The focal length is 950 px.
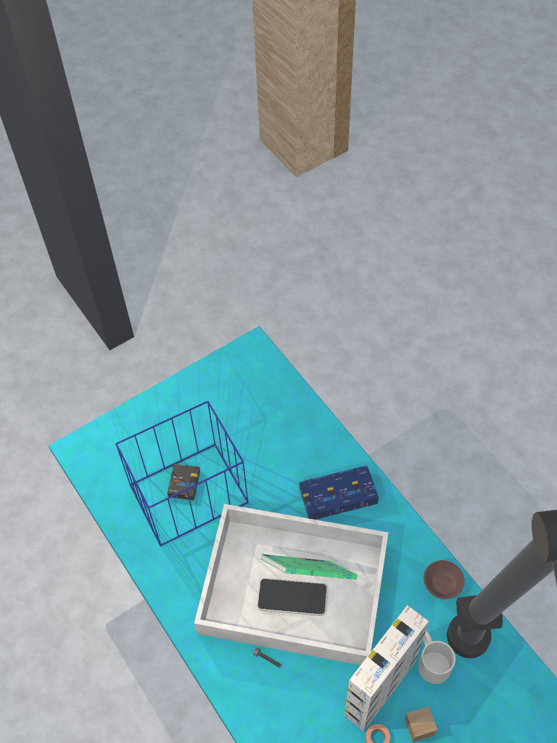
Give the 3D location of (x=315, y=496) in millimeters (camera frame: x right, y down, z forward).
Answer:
(91, 309, 2345)

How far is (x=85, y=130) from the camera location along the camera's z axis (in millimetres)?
4120

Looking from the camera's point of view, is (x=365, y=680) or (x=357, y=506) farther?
(x=357, y=506)

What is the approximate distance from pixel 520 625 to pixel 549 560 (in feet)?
5.279

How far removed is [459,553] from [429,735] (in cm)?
102.1

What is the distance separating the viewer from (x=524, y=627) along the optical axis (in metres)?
2.881

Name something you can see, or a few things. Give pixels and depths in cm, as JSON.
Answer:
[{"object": "box", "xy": [183, 481], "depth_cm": 239.1}]

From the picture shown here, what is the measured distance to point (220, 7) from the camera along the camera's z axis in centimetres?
456.2

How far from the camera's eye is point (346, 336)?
3489mm

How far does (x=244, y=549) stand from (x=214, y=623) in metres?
0.227

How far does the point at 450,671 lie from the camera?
2.075 m

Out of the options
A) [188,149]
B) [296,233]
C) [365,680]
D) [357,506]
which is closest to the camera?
[365,680]

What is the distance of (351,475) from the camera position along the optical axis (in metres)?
2.374

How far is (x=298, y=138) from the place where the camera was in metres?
3.763

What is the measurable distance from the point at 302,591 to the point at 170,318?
156.6cm

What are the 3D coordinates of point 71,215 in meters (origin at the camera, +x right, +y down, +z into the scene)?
(-0.628, -0.474, 2.876)

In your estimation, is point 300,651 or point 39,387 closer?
point 300,651

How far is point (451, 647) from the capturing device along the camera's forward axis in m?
2.162
